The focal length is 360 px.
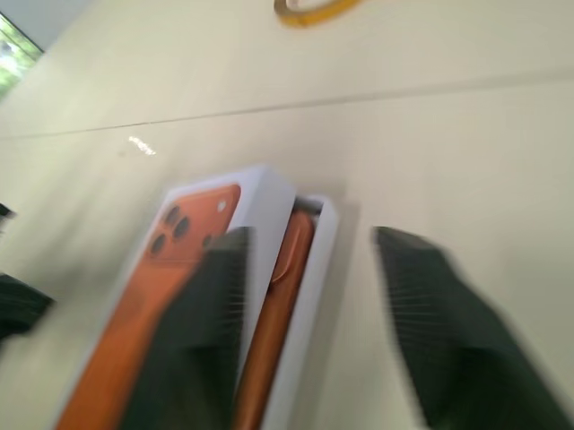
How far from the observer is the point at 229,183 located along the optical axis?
7.06 inches

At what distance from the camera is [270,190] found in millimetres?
168

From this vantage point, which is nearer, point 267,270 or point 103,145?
point 267,270

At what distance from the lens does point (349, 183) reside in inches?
8.11

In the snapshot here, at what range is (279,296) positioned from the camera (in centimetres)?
15.4

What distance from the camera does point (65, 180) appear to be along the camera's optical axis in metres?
0.39

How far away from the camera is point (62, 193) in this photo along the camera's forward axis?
1.253 ft

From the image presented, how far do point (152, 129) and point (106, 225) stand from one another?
114mm

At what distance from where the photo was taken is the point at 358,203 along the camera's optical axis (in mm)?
195

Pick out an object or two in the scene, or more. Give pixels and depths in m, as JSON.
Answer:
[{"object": "phone", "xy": [292, 250], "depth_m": 0.164}, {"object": "lid", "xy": [269, 206], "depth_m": 0.165}, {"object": "white box", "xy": [313, 270], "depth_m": 0.166}]

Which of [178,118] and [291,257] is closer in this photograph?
[291,257]

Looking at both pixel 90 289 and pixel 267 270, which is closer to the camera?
pixel 267 270

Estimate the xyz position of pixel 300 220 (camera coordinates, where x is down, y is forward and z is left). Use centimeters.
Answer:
(0.3, 17.3, -0.9)

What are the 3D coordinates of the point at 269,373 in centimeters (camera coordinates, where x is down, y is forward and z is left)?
(6.2, 13.8, 0.5)

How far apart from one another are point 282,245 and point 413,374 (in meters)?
0.10

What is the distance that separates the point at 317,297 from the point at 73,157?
380mm

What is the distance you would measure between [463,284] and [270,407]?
0.09 meters

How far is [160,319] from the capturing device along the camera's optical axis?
73 mm
